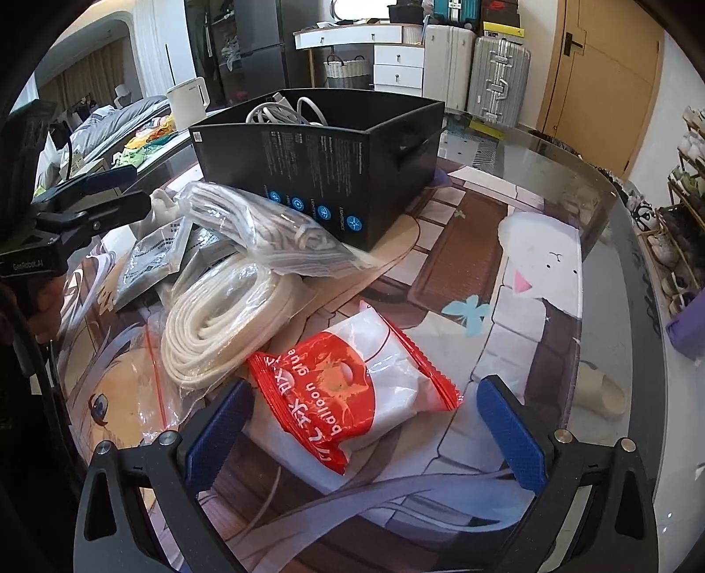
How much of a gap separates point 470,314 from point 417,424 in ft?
0.214

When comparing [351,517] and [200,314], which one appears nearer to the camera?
[351,517]

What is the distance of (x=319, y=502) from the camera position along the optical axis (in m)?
0.087

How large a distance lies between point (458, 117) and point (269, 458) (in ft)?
1.773

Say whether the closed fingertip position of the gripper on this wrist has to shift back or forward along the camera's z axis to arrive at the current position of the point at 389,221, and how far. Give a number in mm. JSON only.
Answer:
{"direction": "forward", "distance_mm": 41}

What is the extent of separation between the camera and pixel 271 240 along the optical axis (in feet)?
0.343

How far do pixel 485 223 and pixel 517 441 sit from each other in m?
0.160

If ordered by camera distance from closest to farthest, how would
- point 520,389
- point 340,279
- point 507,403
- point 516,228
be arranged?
point 507,403 < point 520,389 < point 340,279 < point 516,228

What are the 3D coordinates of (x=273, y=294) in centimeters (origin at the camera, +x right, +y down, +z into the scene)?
(-4.1, -0.5, 11.5)

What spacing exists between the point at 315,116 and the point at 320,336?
0.760 ft

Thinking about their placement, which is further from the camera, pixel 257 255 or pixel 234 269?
pixel 234 269

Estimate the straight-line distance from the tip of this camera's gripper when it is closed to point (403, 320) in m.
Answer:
0.035

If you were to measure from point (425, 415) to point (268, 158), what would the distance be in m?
0.166

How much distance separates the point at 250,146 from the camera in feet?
0.455

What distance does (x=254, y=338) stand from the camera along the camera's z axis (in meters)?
0.108

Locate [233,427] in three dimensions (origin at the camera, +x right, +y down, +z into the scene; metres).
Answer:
(-0.050, 0.045, 0.085)

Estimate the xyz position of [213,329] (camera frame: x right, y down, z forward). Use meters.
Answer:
(-0.070, 0.011, 0.109)

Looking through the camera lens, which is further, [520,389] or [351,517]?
[520,389]

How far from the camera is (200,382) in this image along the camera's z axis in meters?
0.098

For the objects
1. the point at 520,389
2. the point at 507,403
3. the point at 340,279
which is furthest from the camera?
the point at 340,279

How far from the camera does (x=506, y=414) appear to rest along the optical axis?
8.0cm

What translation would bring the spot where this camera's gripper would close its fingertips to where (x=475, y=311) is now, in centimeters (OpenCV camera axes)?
(5.8, -3.4, 1.0)

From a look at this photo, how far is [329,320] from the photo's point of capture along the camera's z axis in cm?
13.7

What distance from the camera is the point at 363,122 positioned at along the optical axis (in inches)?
7.96

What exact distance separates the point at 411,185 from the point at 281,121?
102 mm

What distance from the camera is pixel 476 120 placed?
0.382 m

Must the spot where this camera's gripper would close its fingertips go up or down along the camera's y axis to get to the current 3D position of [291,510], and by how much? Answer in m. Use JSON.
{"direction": "down", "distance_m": 0.047}
